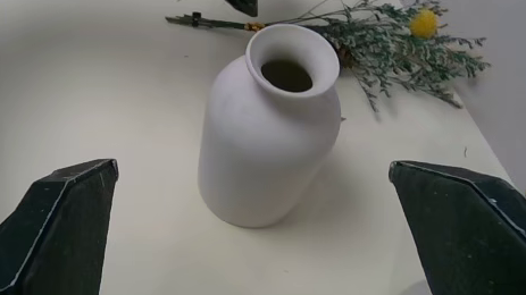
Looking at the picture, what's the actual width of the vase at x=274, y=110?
0.074 metres

